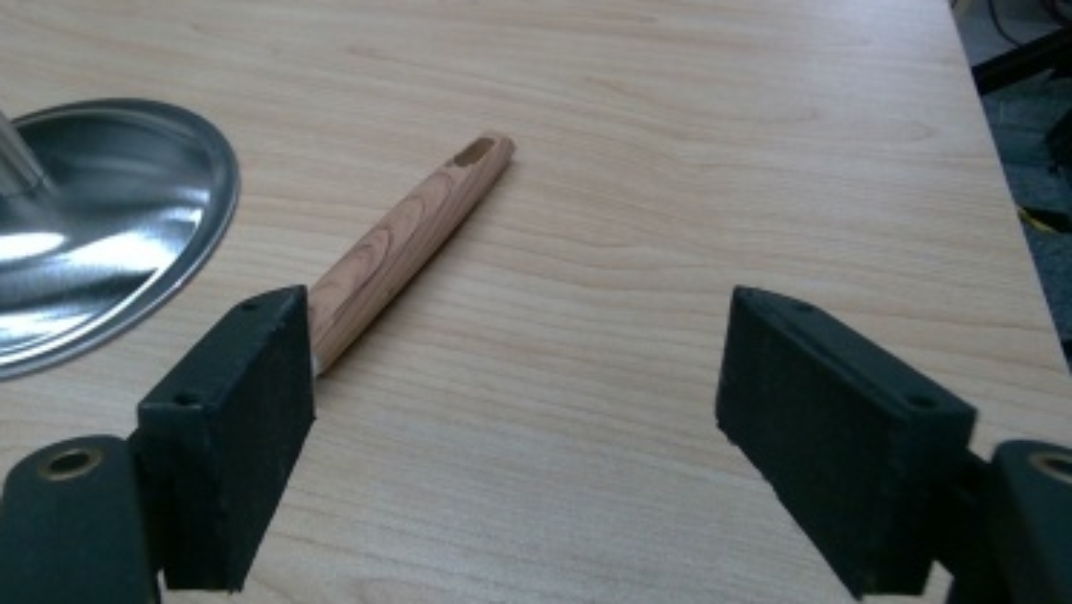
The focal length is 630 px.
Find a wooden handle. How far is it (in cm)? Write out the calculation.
Position in the image: (380, 263)
Opposite edges: (381, 226), (421, 263)
Span in the image = √((421 - 381)² + (263 - 226)²) = 54 px
Physical span ≈ 1.8 cm
Distance from the camera = focal length · physical span / span in the image = 630 · 1.8 / 54 = 21.0 cm
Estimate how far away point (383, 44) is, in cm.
30.6
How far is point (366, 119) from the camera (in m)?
0.271
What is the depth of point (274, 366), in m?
0.083
